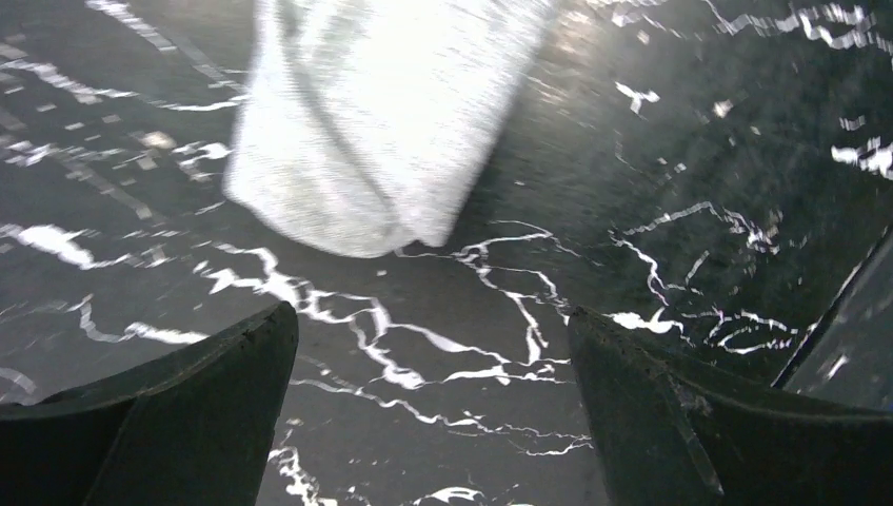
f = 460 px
- how far is the cloth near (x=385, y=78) in front of gripper along the direction its pointing
No need to be exact.
- 5 cm.
- Camera view: the cloth left or right of the gripper?
- Left.
